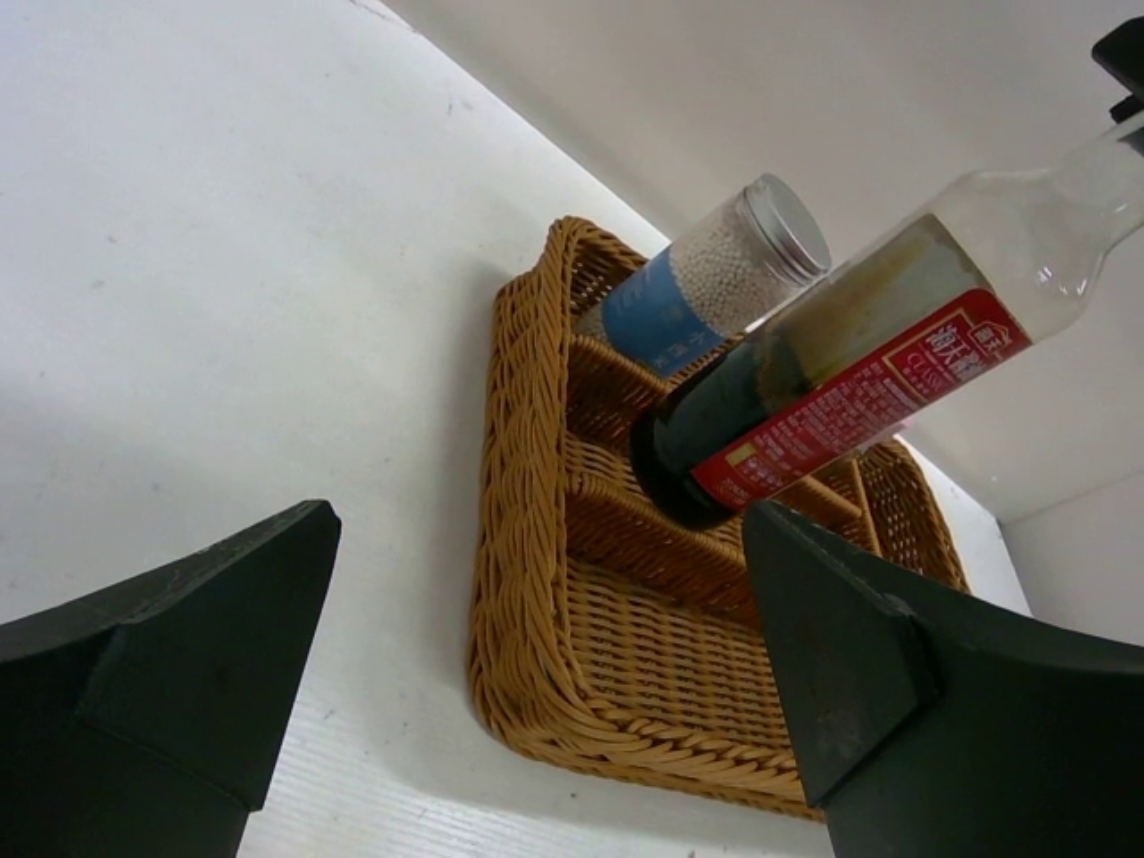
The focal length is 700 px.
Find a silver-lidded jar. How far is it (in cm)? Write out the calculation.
Location: (717, 277)
Edges: (617, 349), (808, 214)
Span in pixels = sqrt((808 - 617)**2 + (349 - 214)**2) = 234 px
True span ~ 11.7 cm
Distance = focal length * true span / span in pixels = 700 * 11.7 / 234 = 35.0 cm
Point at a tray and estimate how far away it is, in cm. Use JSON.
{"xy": [537, 590], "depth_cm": 25.1}
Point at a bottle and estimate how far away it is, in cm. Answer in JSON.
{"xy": [858, 376], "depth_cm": 26.6}
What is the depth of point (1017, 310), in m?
0.242
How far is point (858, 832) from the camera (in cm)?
9.2
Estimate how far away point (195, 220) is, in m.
0.307
